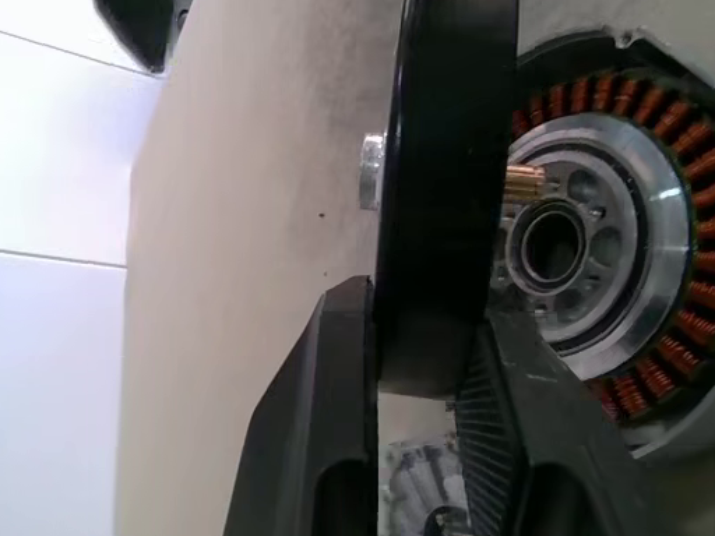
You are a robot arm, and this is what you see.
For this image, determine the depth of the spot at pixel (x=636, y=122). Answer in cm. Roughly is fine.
Approximately 12 centimetres.

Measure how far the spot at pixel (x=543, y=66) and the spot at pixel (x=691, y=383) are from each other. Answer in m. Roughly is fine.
Approximately 0.08 metres.

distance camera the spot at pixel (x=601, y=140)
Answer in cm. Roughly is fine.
Approximately 12 centimetres.

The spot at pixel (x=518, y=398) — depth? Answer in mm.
Approximately 64 millimetres.

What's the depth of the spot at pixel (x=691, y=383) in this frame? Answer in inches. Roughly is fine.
Approximately 4 inches.

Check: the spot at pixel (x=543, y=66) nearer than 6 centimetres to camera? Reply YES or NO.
NO.

